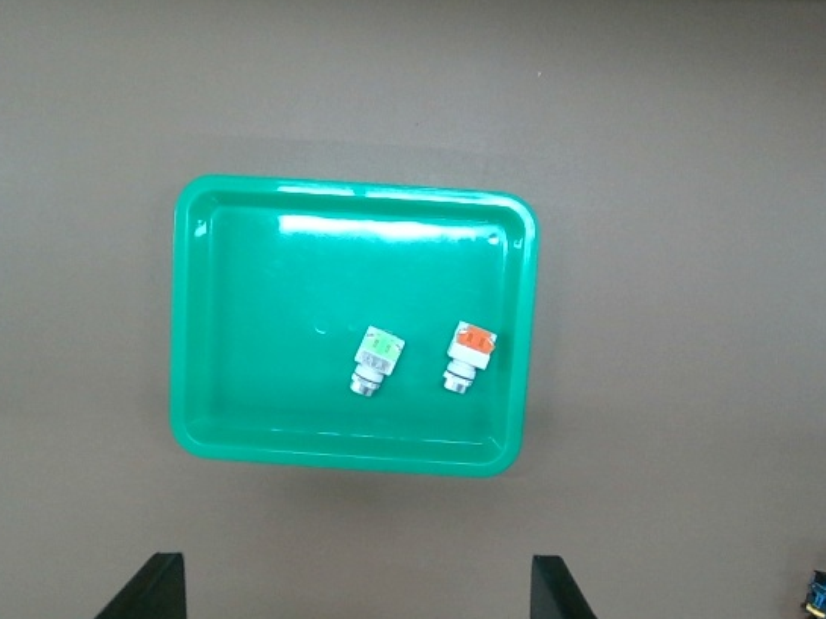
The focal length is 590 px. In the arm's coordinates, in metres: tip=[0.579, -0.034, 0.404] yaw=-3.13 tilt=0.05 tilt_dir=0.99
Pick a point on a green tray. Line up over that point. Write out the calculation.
Green tray: at (290, 264)
Spot straight below the gripper: (397, 360)
Offset right in the image ~ -0.103 m
Offset up in the image ~ 0.090 m
Image right, in the arm's axes = (cos(yaw), sin(yaw)) = (cos(-3.13), sin(-3.13)) = (-1.000, -0.012)
Image up, in the arm's axes = (-sin(yaw), cos(yaw)) = (0.012, -1.000)
Move = offset right * image right + offset up * image up = -0.103 * (-1.000, -0.012) + 0.090 * (0.012, -1.000) = (0.104, -0.089) m
Goal = tip + move = (0.579, -0.034) + (0.104, -0.089) = (0.683, -0.123) m
Length of the move = sqrt(0.104**2 + (-0.089)**2) = 0.137 m
Lined up to begin with (within 0.02 m)? 0.137 >= 0.02, so no
